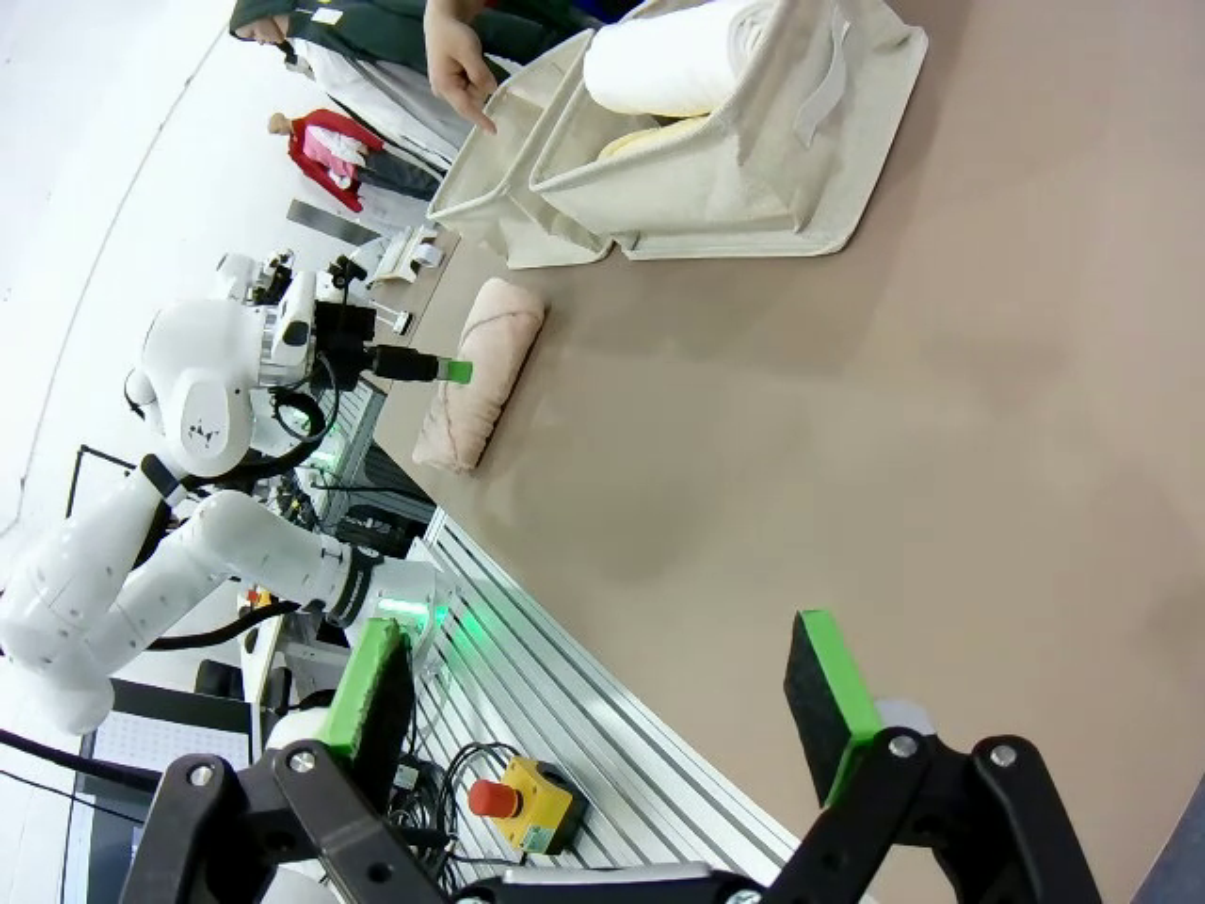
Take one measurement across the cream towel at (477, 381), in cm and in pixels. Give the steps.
Real size ≈ 21.2 cm
Endpoints: (438, 466), (521, 286)
Apparent size = √((521 − 438)² + (466 − 286)²) = 198 px
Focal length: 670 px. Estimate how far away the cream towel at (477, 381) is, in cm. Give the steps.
Distance = focal length × real size / apparent size = 670 × 21.2 / 198 = 71.7 cm
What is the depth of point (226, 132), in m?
3.550
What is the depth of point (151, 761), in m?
0.987
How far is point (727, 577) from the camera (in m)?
0.395
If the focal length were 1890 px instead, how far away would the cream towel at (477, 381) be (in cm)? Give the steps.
Distance = focal length × real size / apparent size = 1890 × 21.2 / 198 = 202.4 cm
